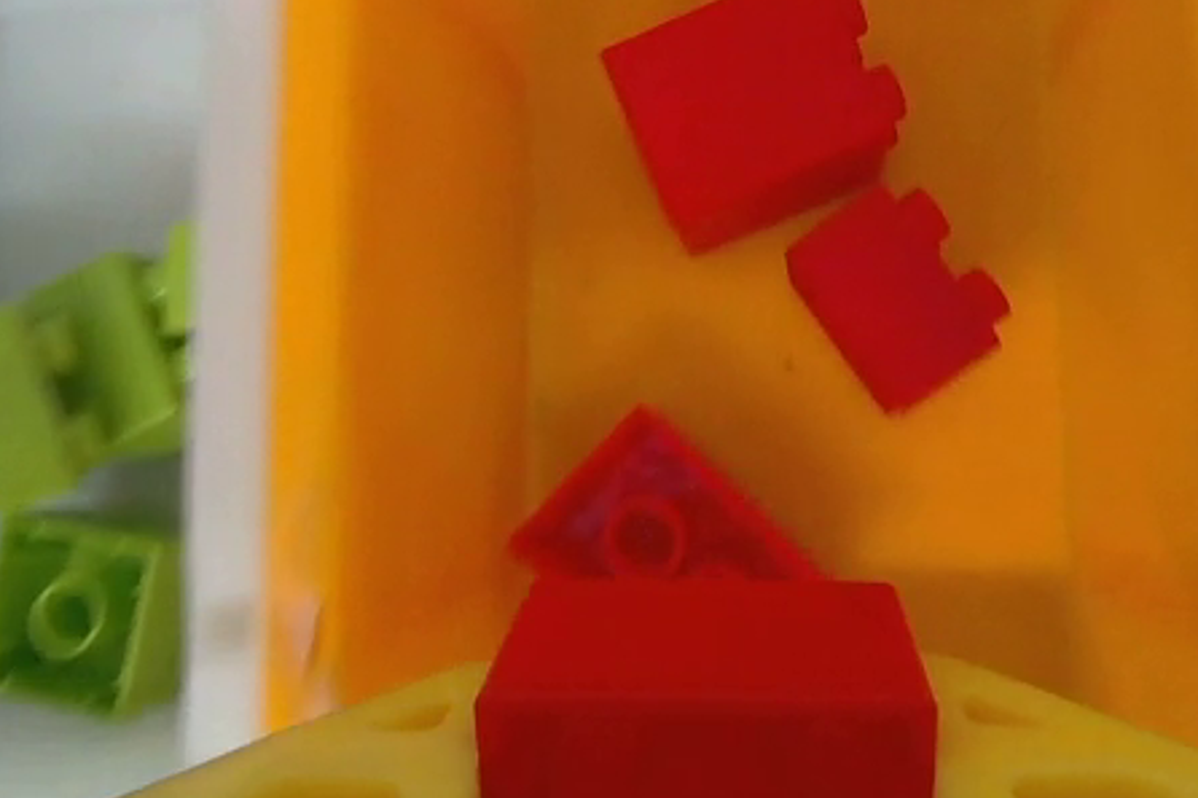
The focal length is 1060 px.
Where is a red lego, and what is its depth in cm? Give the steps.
Position in the image: (710, 748)
Opposite edges: (479, 771), (933, 771)
Size in the image = 933 - 479 = 454 px
Real size ≈ 2.9 cm
Distance from the camera = focal length · real size / size in the image = 1060 · 2.9 / 454 = 6.8 cm
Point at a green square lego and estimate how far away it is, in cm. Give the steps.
Position in the image: (76, 627)
Opposite edges: (68, 704), (101, 519)
Size in the image = √((101 - 68)² + (704 - 519)²) = 188 px
Real size ≈ 3.3 cm
Distance from the camera = focal length · real size / size in the image = 1060 · 3.3 / 188 = 18.6 cm
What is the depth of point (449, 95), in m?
0.167
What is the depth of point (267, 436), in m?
0.130
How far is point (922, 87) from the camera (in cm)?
19.7
